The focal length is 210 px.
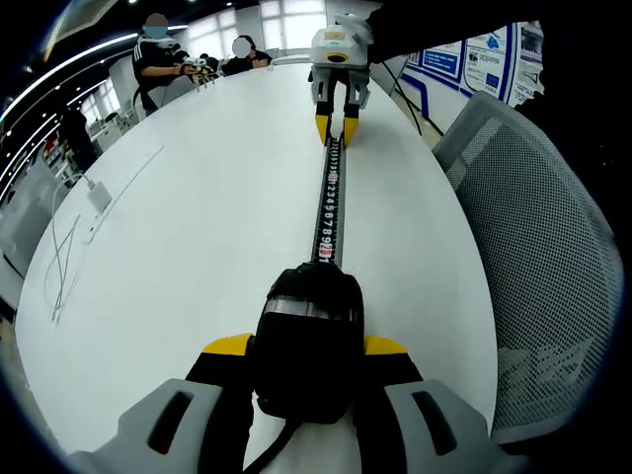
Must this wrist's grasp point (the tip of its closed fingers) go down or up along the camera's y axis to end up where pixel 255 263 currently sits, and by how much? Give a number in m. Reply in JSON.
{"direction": "up", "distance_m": 0.038}

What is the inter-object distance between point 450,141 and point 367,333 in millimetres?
325

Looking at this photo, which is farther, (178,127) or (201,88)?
(201,88)

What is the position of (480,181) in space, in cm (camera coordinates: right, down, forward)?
(24.1, -8.5, 21.8)

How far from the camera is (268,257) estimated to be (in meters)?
0.189

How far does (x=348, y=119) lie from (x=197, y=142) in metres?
0.306

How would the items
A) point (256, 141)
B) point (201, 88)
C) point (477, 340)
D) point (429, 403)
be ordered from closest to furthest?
1. point (429, 403)
2. point (477, 340)
3. point (256, 141)
4. point (201, 88)

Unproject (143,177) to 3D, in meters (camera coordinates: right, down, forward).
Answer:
(-0.334, -0.127, 0.305)

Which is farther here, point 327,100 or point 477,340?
point 327,100

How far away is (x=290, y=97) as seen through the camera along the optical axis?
51.0cm

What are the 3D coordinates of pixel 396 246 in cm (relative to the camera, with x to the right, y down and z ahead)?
(8.2, 0.5, 19.1)

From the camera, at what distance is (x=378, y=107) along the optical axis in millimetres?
439

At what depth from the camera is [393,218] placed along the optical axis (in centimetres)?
21.2

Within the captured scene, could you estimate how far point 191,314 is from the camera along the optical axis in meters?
0.155

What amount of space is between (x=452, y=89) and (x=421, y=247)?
2478 mm

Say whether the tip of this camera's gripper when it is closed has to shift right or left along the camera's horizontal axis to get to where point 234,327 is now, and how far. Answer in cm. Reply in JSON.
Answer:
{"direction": "left", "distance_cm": 6.5}

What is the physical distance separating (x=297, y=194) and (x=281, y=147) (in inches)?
4.74

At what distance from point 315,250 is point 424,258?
0.106m

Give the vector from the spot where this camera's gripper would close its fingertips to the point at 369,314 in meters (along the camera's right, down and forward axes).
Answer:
(0.043, 0.000, 0.039)

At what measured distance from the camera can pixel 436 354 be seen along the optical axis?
13.0cm

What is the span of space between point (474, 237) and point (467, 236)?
5.5cm

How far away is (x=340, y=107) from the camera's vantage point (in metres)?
0.426

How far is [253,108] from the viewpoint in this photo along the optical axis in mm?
465

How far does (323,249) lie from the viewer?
7.15 inches

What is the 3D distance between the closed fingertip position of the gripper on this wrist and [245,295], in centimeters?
7.9

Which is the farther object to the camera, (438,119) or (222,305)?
(438,119)

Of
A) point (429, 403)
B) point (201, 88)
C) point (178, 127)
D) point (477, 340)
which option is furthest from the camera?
point (201, 88)
